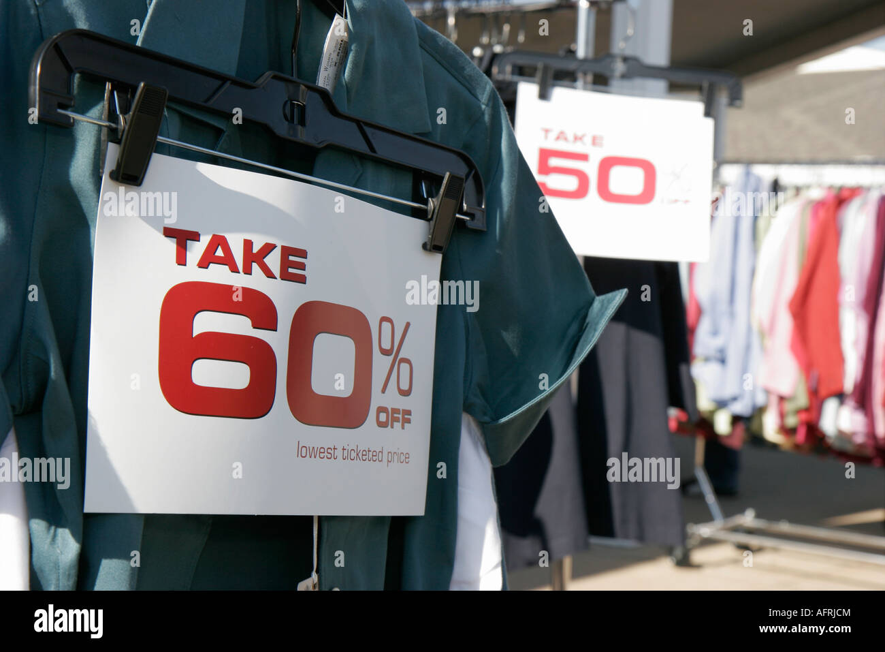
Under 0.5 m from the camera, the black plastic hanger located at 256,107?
no
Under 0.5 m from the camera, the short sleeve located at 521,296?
no
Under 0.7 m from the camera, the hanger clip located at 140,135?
no
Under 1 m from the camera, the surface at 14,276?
yes
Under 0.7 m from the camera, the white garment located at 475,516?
no
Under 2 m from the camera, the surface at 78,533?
yes
